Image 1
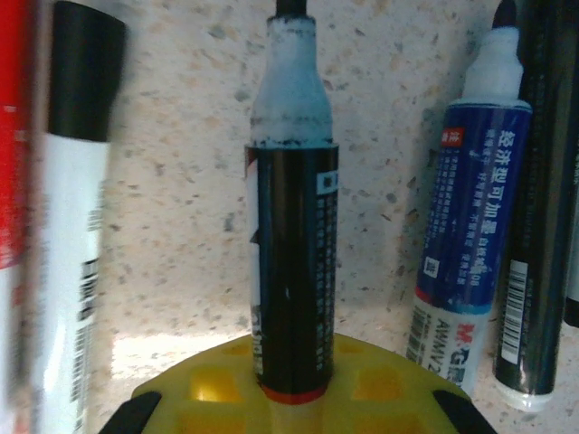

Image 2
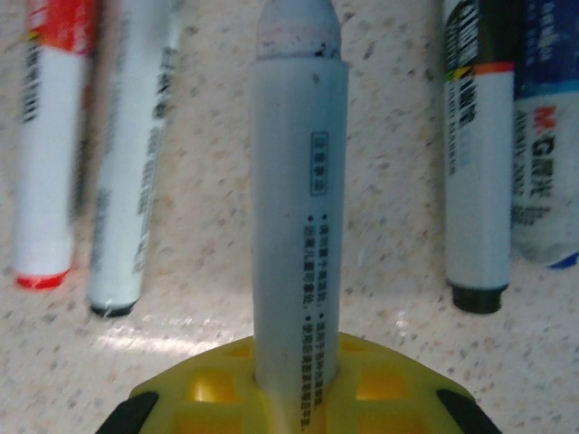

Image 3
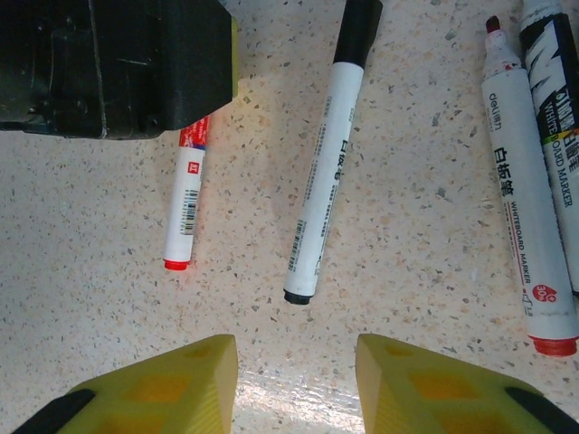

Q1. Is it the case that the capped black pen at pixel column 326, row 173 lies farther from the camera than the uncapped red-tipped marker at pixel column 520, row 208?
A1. yes

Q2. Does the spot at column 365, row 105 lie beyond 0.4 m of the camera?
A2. no

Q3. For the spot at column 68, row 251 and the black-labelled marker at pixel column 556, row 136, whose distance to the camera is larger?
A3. the spot at column 68, row 251

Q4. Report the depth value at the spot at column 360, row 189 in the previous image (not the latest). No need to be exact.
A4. roughly 0.11 m

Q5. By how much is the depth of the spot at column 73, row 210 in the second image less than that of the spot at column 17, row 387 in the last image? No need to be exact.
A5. 0.18 m

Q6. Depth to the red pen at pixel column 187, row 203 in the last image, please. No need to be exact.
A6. roughly 0.20 m

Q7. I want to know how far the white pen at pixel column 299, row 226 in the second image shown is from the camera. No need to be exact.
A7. roughly 0.06 m

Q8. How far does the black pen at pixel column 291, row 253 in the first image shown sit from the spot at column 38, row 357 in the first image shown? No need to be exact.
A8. roughly 0.09 m

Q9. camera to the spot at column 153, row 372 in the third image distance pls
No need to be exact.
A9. roughly 0.07 m

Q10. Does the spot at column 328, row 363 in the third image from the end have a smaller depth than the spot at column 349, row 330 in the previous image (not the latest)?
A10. yes

